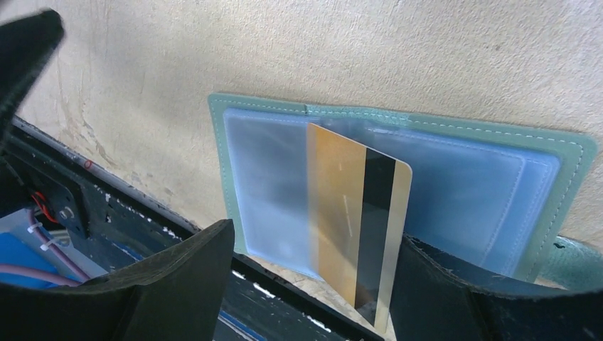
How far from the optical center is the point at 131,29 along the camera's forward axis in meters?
0.172

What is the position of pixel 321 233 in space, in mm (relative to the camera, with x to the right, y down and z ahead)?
(7, 30, 160)

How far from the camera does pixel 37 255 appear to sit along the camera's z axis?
0.446 m

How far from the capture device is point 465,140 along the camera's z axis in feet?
0.380

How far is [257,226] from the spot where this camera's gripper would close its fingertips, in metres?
0.053

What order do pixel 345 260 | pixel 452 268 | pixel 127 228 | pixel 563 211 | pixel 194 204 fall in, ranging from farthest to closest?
pixel 127 228 → pixel 194 204 → pixel 345 260 → pixel 563 211 → pixel 452 268

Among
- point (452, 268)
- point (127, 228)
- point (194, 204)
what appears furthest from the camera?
point (127, 228)

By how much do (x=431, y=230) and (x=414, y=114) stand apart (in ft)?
0.175

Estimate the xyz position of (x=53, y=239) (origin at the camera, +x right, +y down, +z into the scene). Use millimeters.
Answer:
(-319, 82, 383)

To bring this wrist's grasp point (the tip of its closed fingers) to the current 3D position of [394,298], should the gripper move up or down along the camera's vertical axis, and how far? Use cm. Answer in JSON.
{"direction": "down", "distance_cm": 2.1}

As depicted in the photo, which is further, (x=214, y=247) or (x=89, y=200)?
(x=89, y=200)

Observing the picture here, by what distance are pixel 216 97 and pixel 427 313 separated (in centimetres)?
14.0

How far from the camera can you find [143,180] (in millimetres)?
239

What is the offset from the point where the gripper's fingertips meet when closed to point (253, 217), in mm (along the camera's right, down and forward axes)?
(-31, 0, 43)

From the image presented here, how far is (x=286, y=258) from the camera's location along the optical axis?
19.5 centimetres

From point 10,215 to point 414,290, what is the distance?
1.859ft

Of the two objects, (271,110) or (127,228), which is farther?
(127,228)

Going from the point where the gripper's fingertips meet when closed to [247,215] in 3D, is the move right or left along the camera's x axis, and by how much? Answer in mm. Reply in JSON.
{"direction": "left", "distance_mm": 35}

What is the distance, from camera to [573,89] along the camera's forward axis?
9.5 cm

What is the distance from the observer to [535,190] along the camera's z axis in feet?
0.367

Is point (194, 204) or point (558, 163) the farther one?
point (194, 204)

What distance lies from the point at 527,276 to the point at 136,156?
248 mm

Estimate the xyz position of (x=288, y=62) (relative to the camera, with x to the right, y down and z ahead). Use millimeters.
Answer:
(-8, -50, 137)

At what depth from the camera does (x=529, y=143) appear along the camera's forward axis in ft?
0.351

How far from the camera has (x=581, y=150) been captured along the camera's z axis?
101mm

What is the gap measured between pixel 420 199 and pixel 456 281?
64mm
